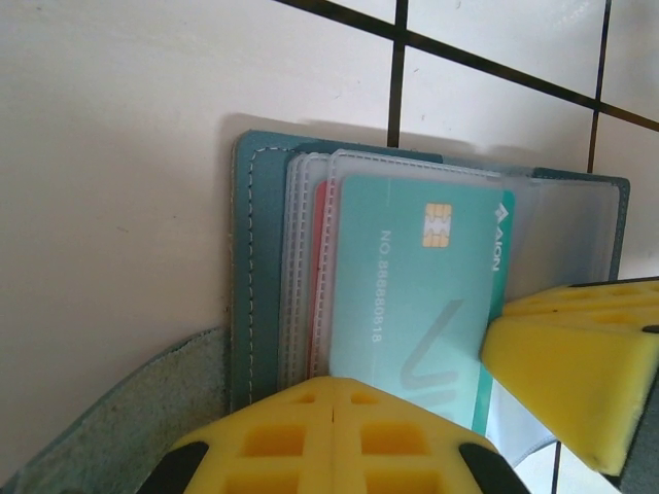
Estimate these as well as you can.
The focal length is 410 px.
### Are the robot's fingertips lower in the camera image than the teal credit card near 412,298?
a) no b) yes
b

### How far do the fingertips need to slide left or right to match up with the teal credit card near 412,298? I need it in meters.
Right by 0.019 m

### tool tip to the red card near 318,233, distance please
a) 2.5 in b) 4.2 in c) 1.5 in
c

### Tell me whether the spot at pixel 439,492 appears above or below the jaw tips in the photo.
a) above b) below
b

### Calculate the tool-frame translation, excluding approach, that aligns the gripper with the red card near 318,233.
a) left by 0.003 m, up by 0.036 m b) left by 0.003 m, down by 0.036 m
a

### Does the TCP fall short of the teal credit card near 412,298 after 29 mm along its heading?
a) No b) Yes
a

